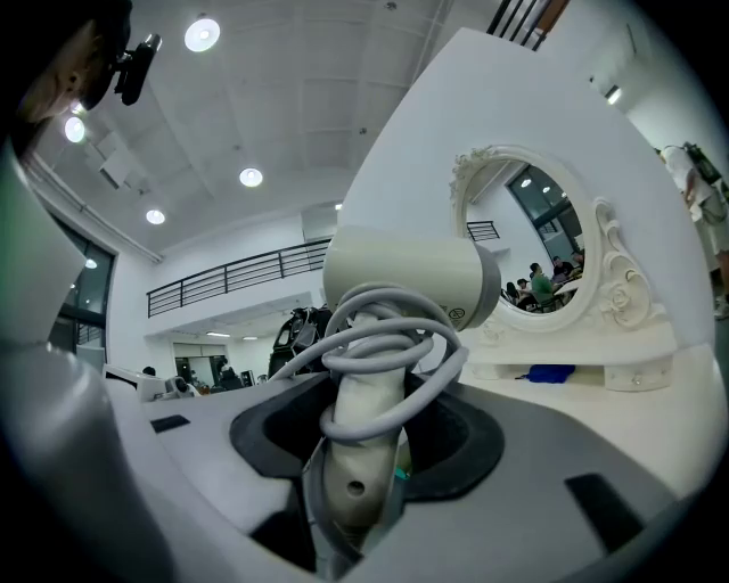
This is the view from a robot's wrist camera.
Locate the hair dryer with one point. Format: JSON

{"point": [404, 280]}

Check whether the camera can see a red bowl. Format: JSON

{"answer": false}

